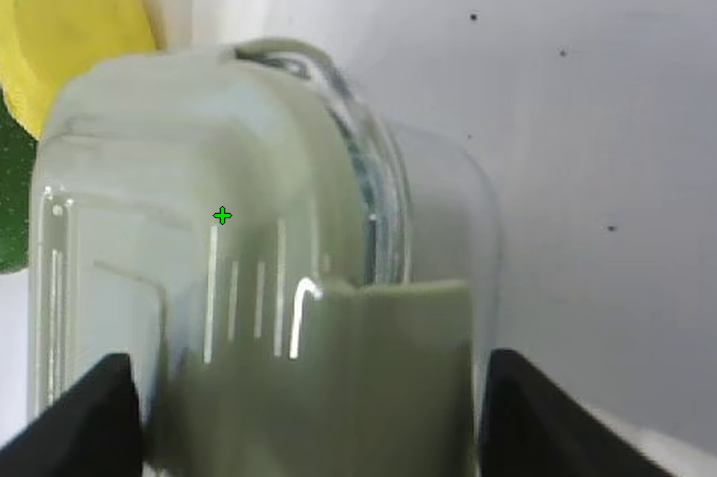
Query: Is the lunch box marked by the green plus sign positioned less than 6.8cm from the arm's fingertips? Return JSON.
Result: {"value": true}
